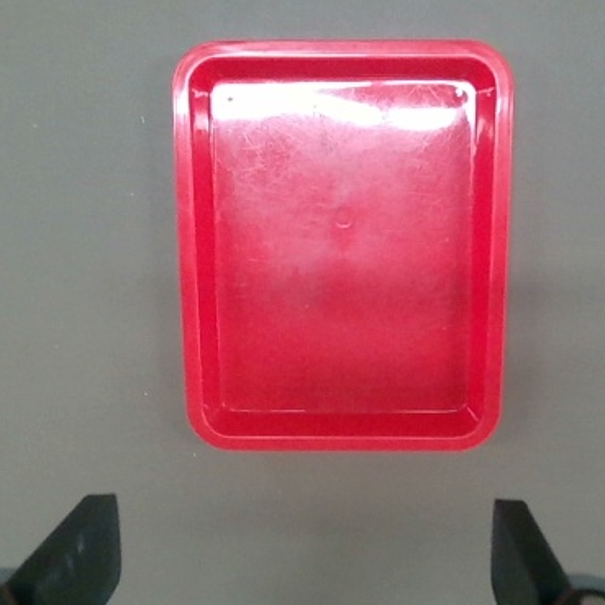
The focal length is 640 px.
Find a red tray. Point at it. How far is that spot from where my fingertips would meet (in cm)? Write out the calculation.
Where the fingertips would meet: at (313, 513), depth: about 16.4 cm
Red tray: at (345, 166), depth: about 52.6 cm
Ahead = object depth - fingertip depth = 52.6 - 16.4 = 36.2 cm
Right of the fingertips: about 0.3 cm
Down from the fingertips: about -15.6 cm
Total distance = sqrt(ahead^2 + right^2 + down^2) = sqrt(36.2^2 + 0.3^2 + (-15.6)^2) = 39.4 cm
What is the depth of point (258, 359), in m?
0.556
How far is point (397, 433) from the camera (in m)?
0.539
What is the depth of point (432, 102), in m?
0.517
